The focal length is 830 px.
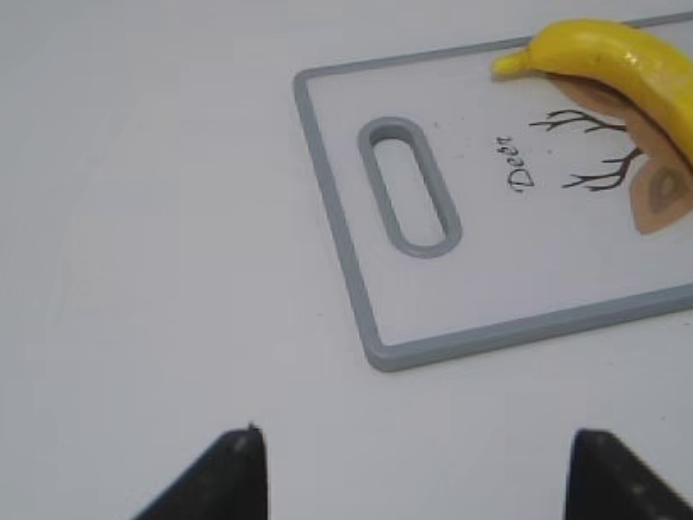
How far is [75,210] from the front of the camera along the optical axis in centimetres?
47.0

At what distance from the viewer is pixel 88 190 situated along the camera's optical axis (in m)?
0.479

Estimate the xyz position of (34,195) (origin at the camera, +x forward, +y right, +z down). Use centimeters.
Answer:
(47.7, -17.2, -3.6)

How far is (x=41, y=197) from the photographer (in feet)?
1.563

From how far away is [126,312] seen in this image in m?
0.422

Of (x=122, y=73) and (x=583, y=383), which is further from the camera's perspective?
(x=122, y=73)

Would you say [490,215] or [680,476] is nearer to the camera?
[680,476]

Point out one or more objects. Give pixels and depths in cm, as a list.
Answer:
- cutting board (415,332): 40.0 cm

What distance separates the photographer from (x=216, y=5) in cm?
59.2

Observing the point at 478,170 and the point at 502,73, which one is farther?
the point at 502,73

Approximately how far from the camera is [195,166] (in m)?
0.488

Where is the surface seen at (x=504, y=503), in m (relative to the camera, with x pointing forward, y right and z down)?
(0.349, 0.067, 0.104)

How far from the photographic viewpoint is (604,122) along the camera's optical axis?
1.616 feet

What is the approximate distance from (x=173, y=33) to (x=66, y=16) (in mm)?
77

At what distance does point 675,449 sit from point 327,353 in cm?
16.5

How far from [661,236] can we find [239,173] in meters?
0.237

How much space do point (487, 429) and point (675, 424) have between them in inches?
3.37

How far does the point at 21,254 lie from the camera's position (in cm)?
45.0
